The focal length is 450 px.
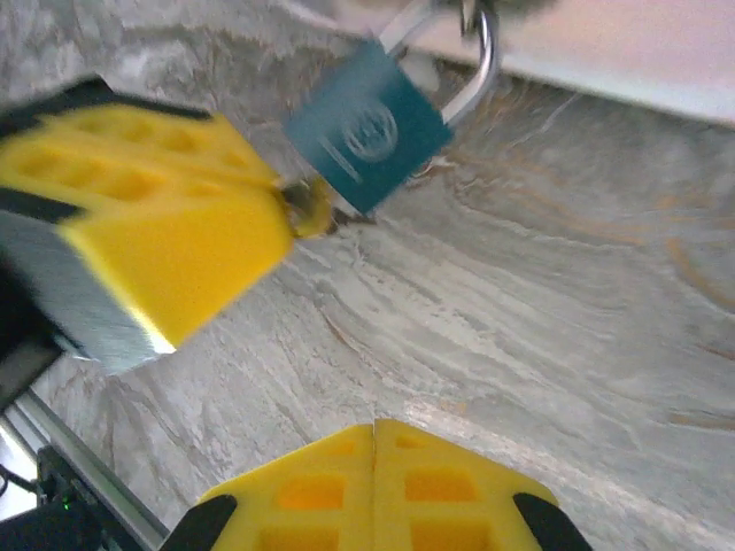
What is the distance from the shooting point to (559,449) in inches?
5.71

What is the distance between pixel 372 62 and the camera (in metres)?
0.077

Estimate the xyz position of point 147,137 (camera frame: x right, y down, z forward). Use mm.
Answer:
(-52, -33, 105)

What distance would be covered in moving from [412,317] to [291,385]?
3.19 inches

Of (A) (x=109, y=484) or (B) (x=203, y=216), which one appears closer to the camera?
(B) (x=203, y=216)

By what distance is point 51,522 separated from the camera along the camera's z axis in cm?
36.2

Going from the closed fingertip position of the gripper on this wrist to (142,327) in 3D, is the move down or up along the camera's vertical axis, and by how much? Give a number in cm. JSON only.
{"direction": "up", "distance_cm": 2.4}

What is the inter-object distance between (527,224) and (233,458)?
20.7cm

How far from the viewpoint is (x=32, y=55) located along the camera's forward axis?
0.412m

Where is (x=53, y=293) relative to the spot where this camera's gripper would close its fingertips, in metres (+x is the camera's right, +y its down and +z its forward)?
(-0.070, -0.032, 0.004)

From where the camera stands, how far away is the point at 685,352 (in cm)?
12.3

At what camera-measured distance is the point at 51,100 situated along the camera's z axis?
118mm

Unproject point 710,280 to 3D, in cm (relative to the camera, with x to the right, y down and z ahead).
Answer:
(9.1, 0.1, 11.9)

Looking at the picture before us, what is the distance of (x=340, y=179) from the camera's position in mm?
82

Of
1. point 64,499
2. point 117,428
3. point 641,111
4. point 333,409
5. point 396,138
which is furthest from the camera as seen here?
point 64,499

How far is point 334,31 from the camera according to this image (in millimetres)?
192

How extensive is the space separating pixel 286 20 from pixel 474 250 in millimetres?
144

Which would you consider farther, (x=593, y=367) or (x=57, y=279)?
(x=593, y=367)

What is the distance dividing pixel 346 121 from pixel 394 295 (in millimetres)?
109

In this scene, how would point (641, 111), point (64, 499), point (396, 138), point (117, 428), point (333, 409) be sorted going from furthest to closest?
point (64, 499) > point (117, 428) > point (333, 409) > point (641, 111) > point (396, 138)

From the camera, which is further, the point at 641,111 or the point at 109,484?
the point at 109,484

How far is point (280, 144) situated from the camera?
0.217 meters

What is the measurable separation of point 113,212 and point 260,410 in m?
0.176

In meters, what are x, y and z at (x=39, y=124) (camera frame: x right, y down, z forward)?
(-0.079, -0.036, 0.107)

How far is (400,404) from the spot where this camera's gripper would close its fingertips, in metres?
0.091

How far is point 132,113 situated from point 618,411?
15.9 cm

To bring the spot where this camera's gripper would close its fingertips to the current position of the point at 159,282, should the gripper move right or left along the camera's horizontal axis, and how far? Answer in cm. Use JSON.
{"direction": "left", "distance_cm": 4.3}
